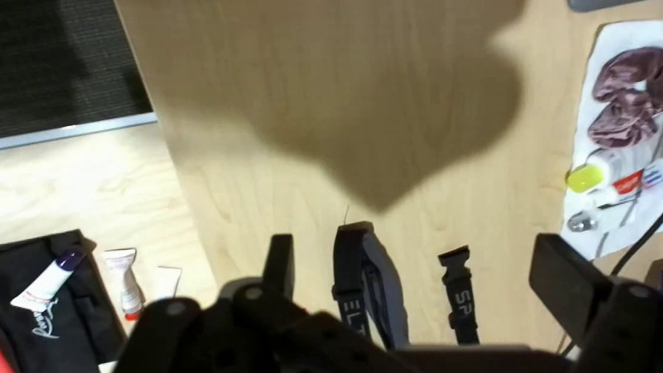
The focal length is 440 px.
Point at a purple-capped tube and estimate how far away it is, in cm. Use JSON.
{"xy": [49, 283], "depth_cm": 41.1}
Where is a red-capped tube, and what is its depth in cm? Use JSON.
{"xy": [125, 283], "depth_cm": 44.5}
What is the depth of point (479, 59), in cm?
38.1
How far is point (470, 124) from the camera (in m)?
0.408
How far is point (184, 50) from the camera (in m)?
0.310
